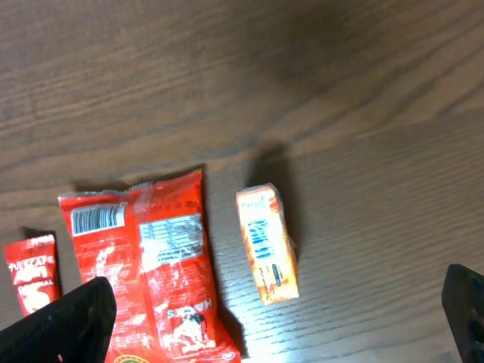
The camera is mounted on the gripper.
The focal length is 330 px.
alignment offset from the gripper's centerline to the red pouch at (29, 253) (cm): 19.3 to the left, then 9.0 down
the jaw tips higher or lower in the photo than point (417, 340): higher
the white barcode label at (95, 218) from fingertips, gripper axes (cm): 12.7 to the left, then 5.2 down, then 13.0 forward
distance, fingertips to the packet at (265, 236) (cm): 11.3
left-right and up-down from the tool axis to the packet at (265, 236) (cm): 0.4 to the left, then 4.8 down
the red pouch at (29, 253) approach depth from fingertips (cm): 13.8
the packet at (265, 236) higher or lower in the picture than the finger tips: higher
